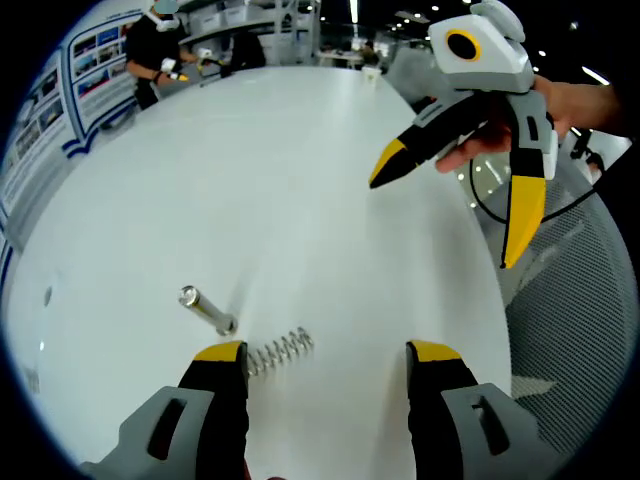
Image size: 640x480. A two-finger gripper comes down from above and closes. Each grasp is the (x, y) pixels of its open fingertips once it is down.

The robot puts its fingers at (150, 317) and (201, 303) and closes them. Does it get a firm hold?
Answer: No

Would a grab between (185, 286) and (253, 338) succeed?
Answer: Yes

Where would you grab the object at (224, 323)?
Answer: [[181, 323], [244, 308]]

